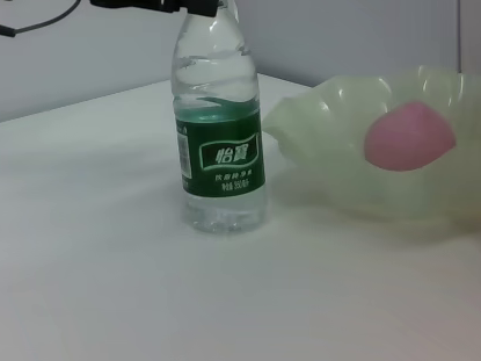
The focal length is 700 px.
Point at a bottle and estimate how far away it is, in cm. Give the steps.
Pixel: (213, 72)
Opposite edges: (174, 106), (258, 98)
Apparent size = √((258 - 174)² + (106 - 98)²) = 84 px
Actual size ≈ 5.7 cm
Depth = focal length · actual size / apparent size = 700 · 5.7 / 84 = 47.5 cm
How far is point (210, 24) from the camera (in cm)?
45.5
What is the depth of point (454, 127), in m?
0.58
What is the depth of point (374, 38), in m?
0.71
